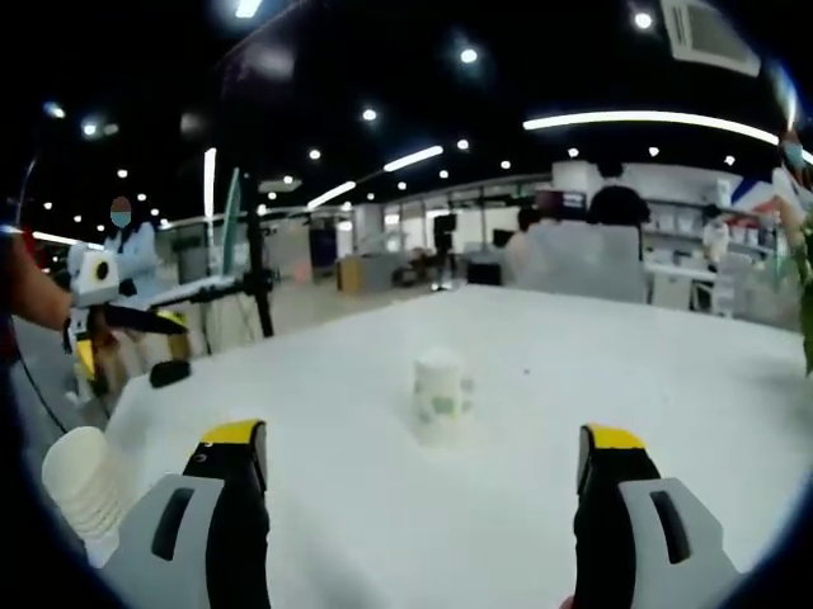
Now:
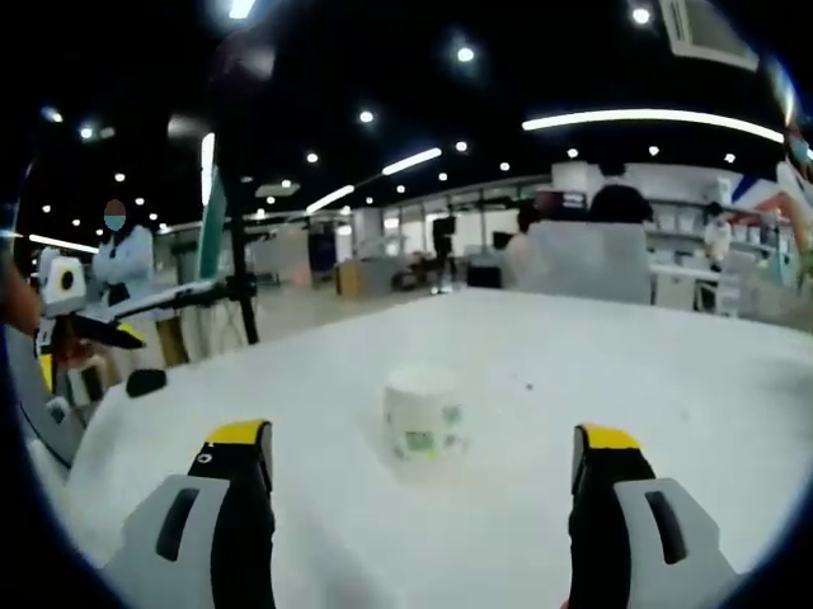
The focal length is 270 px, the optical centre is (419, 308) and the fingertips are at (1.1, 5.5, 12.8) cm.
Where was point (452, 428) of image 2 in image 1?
[459, 419]
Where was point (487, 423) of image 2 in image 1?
[490, 414]
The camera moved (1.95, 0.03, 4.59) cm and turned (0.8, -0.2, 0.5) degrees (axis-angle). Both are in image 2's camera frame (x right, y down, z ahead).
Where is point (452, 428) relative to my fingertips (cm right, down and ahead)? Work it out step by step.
Same point in image 1: (459, 419)
Lens distortion: too large to triangulate
Depth by eye ≈ 16.6 cm
Right of the camera ≈ 2.2 cm
Down from the camera ≈ 8.0 cm
From the fingertips = (right, down, depth) − fingertips = (2.2, 8.0, 16.6) − (1.1, 5.5, 12.8) = (1.1, 2.5, 3.8) cm
Would the fingertips close on that exact spot? no
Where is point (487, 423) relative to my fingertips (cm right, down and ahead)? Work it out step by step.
Same point in image 1: (490, 414)
Lens distortion: too large to triangulate
Depth by eye ≈ 24.0 cm
Right of the camera ≈ 6.6 cm
Down from the camera ≈ 11.2 cm
From the fingertips = (right, down, depth) − fingertips = (6.6, 11.2, 24.0) − (1.1, 5.5, 12.8) = (5.5, 5.7, 11.2) cm
Would the fingertips close on that exact spot? no
